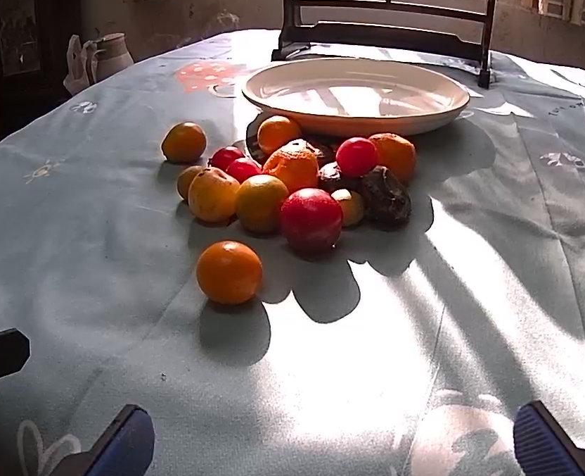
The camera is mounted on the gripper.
**How far away does the point at column 15, row 300 sit from the point where this was shot (m)?**
I'd estimate 0.240 m.

**how far away is the point at column 223, row 55 from the camera in this shot
I need it in m.**
0.738 m from the camera.

**So how far away from us is the empty white plate located at column 356, row 95 in this picture (m)?**
Somewhere near 0.515 m.

**If you measured straight from the empty white plate located at column 356, row 95 to the red apple located at column 310, row 221 with a ruler, what would you get (m)?**
I'd say 0.316 m.

**How much distance separates the camera from the red apple located at column 310, row 221 (m)?**
Its depth is about 0.255 m.

